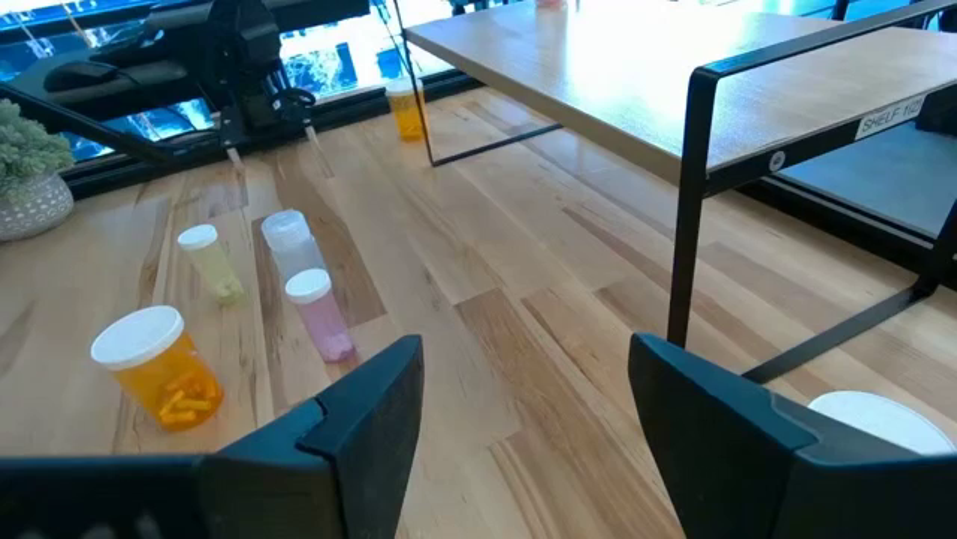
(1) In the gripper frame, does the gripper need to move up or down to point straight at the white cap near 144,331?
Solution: down
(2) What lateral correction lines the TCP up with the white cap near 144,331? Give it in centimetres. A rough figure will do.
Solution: left: 20cm
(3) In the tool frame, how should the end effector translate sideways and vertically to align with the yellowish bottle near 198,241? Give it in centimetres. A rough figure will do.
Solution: left: 23cm, down: 5cm
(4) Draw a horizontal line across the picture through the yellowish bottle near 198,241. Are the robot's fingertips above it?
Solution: no
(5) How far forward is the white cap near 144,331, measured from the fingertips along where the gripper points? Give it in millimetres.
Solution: 144mm
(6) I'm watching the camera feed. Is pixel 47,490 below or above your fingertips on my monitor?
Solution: below
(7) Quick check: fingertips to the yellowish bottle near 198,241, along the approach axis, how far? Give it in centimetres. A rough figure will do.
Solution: 25cm
